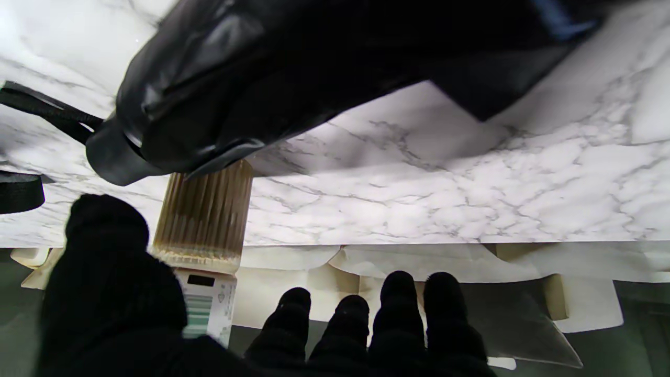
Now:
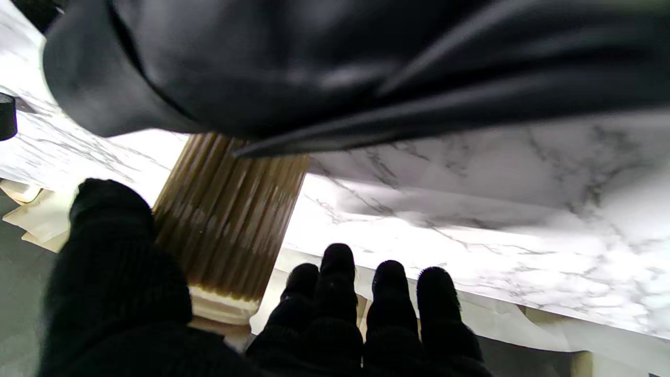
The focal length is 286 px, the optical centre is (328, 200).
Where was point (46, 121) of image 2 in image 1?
[63, 186]
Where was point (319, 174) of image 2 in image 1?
[259, 177]
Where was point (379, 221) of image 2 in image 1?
[320, 201]
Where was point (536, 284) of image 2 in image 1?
[452, 220]
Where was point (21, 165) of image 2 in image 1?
[36, 229]
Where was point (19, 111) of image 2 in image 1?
[44, 184]
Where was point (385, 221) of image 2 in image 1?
[323, 200]
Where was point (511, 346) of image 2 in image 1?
[490, 285]
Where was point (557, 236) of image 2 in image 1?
[421, 181]
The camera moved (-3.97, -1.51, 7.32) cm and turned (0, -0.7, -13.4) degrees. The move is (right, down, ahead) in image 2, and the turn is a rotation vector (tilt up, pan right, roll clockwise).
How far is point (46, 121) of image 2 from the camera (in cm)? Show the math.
Match in image 1: (63, 186)
Lens distortion: small
Corrected for the turn = (63, 186) rotated by (0, 0.7, 13.4) degrees = (80, 126)
Disparity in x = 80 − 46 = 34 px
Pixels from centre = 80 − 328 = -248 px
Depth = (focal length × move right − pixels from centre × move ahead) / disparity = (286 × (-3.97) − (-248) × 7.32) / 34 = (-1135.42 − (-1815.36)) / 34 = 679.94 / 34 = 20.0 cm
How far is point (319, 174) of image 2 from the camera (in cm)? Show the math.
Match in image 1: (259, 177)
Lens distortion: small
Corrected for the turn = (259, 177) rotated by (0, 0.7, 13.4) degrees = (270, 162)
Disparity in x = 270 − 319 = -49 px
Pixels from centre = 270 − 328 = -58 px
Depth = (focal length × move right − pixels from centre × move ahead) / disparity = (286 × (-3.97) − (-58) × 7.32) / (-49) = (-1135.42 − (-424.56)) / (-49) = -710.86 / (-49) = 14.5 cm
